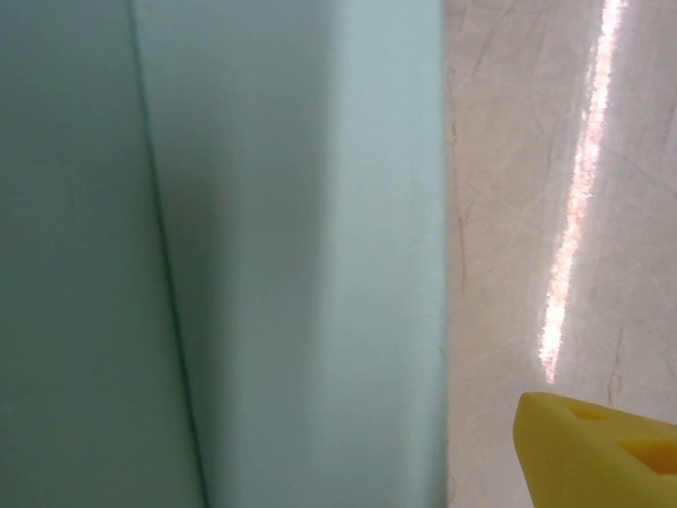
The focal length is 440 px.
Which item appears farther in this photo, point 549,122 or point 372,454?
point 372,454

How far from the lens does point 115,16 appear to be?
0.493 ft

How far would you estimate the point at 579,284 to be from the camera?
0.164 meters

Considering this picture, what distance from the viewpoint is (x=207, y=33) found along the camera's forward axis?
15.1 centimetres

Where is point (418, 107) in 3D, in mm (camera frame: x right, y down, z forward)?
(28, -52, 154)

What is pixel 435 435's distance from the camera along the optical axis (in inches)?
7.22

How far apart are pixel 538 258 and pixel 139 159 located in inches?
6.07

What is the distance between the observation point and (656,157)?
153 millimetres

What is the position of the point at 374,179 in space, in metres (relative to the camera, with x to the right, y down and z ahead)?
(0.013, -0.027, 0.160)

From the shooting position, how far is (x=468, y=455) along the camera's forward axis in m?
0.183

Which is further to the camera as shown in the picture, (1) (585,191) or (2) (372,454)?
(2) (372,454)

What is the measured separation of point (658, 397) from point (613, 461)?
0.463 feet

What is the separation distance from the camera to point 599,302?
0.165m

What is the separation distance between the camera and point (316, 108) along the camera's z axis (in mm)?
155

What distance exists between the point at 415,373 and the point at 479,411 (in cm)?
3.1

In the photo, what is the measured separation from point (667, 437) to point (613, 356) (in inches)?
4.45

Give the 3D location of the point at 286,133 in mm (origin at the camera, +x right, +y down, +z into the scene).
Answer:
(-19, -44, 157)

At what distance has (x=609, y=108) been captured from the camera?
15.0 centimetres

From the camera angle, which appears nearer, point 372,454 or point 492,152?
point 492,152

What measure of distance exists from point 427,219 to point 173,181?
0.317 ft

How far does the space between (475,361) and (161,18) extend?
173mm
